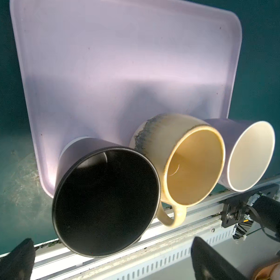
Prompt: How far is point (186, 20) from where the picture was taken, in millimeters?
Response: 236

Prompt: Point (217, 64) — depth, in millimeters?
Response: 282

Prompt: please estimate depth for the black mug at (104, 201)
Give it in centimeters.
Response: 17.4

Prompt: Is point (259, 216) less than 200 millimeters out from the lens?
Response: No.

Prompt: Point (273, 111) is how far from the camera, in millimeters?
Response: 398

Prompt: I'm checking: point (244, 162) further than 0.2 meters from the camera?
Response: Yes.

